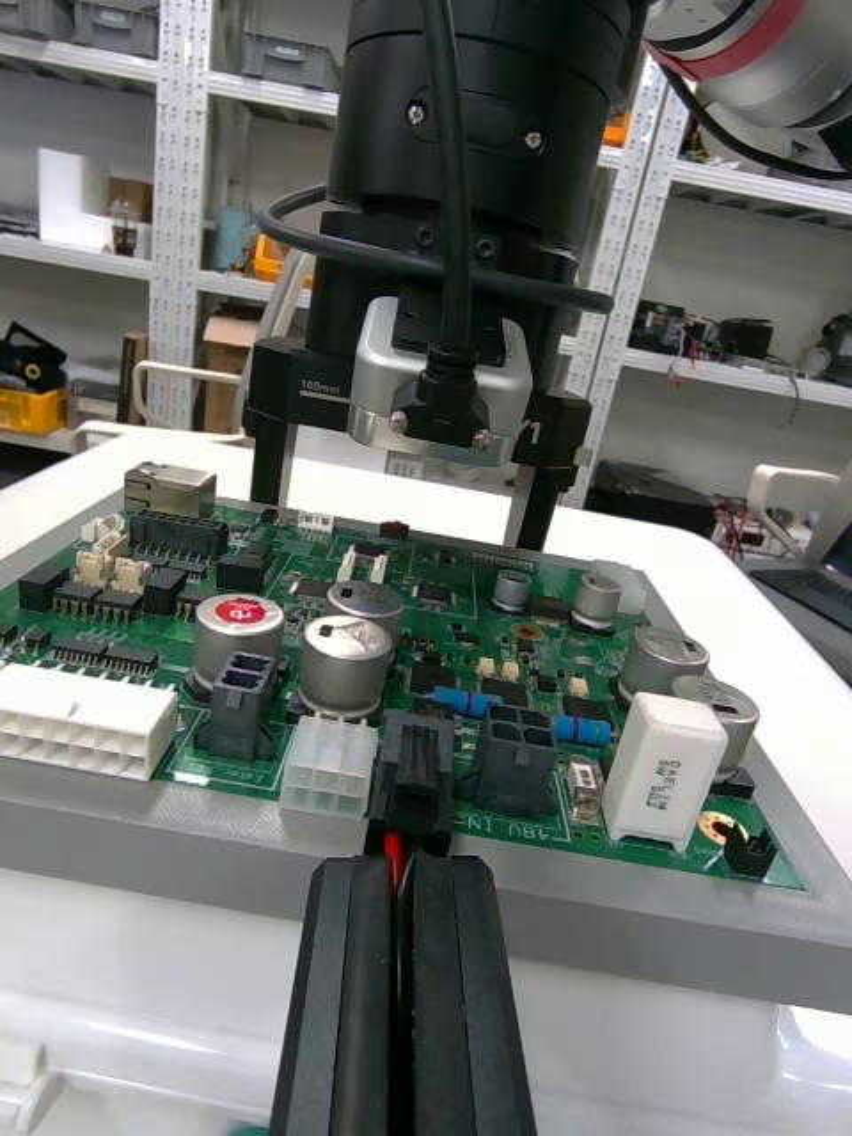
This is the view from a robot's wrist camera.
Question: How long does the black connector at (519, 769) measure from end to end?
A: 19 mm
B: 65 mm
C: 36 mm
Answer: A

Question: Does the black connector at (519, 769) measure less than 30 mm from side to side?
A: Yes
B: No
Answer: A

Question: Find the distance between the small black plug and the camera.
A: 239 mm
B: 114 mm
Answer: B

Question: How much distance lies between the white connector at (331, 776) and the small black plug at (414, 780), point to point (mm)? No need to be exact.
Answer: 14 mm

